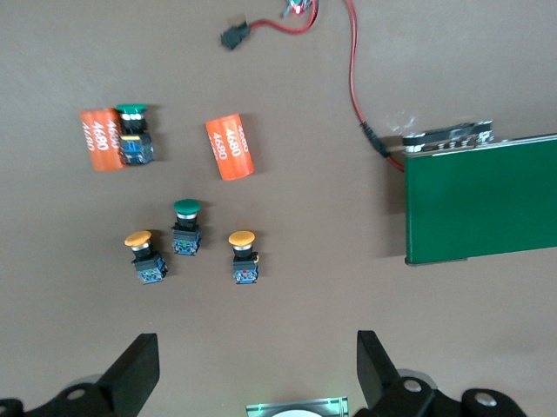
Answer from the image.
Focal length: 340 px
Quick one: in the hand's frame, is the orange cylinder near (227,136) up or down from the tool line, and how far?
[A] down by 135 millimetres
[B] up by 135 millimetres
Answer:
B
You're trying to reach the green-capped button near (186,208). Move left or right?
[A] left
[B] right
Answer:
A
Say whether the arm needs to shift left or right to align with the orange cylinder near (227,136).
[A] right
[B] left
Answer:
B
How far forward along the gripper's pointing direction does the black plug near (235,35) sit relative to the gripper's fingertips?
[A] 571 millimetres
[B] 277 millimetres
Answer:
B
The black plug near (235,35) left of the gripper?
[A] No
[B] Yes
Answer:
B
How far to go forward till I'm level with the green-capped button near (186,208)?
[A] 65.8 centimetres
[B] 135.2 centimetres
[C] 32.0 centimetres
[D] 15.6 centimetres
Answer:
C
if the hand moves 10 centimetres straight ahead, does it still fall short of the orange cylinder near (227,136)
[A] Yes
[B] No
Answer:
A
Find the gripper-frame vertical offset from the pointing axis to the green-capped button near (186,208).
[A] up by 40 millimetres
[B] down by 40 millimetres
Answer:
A
